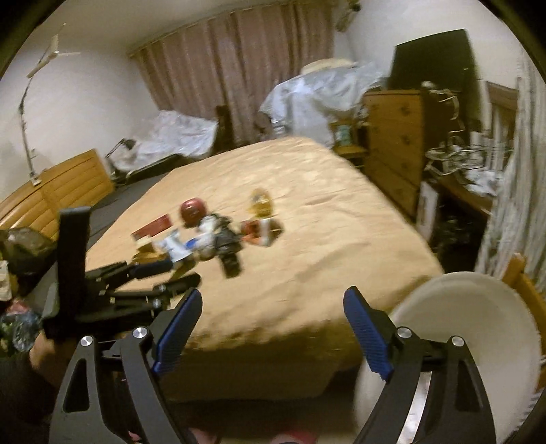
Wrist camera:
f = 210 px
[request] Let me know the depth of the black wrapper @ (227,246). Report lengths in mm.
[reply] 375 millimetres.
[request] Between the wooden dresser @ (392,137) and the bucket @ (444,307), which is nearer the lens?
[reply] The bucket.
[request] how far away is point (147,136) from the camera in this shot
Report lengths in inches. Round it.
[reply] 77 inches.
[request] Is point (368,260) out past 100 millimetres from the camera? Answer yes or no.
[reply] Yes.
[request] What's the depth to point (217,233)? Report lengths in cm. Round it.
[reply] 40 centimetres.
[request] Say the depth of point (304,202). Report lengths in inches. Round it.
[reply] 20 inches.
